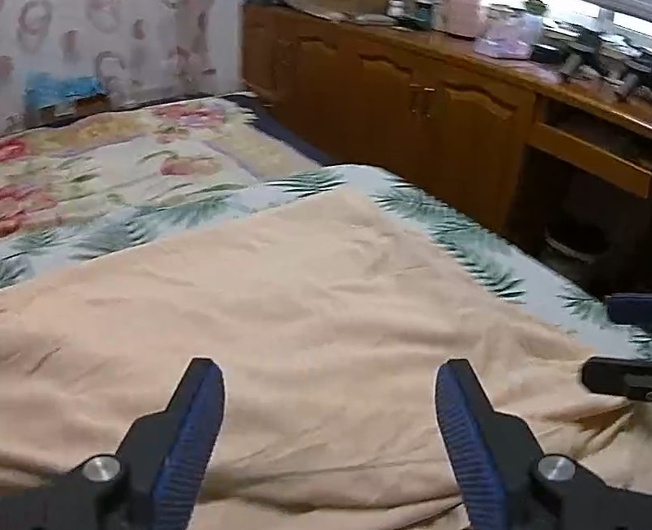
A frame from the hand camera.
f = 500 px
The beige shirt at (322, 337) and the point at (178, 83) are 202.2cm apart.
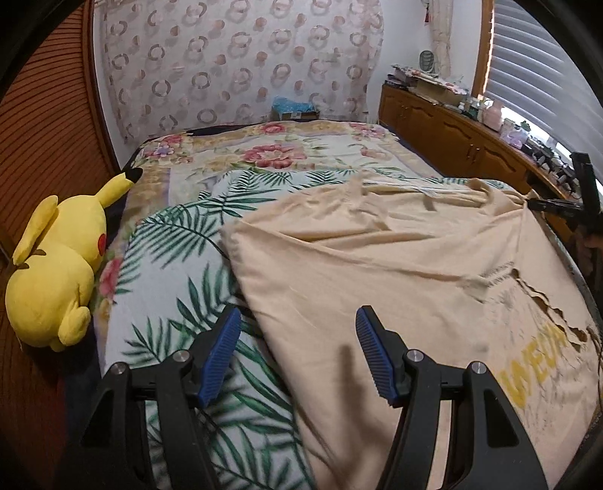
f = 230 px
The palm-leaf bedspread at (169, 271) and the beige T-shirt at (377, 264) are 16.8cm apart.
